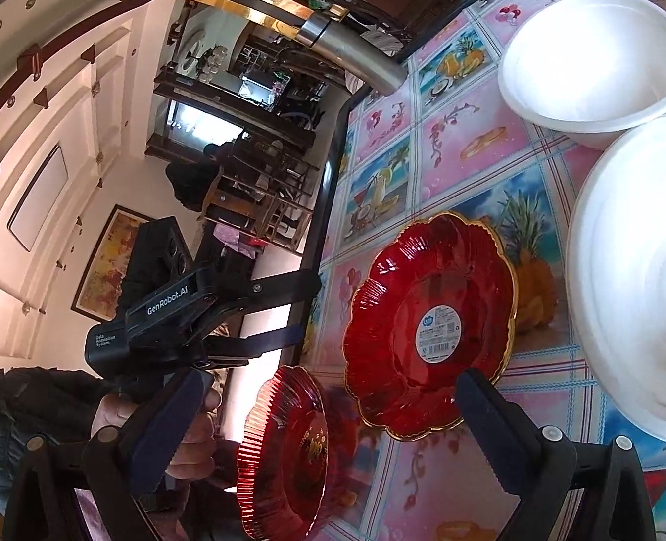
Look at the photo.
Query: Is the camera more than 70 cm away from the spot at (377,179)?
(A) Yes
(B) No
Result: B
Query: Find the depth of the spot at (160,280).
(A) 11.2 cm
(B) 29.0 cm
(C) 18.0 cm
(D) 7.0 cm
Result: C
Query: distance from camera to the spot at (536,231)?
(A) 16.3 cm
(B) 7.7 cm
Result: A
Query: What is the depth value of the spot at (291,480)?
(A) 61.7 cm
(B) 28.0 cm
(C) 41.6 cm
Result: B
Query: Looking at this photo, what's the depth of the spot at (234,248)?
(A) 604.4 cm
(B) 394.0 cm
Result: B
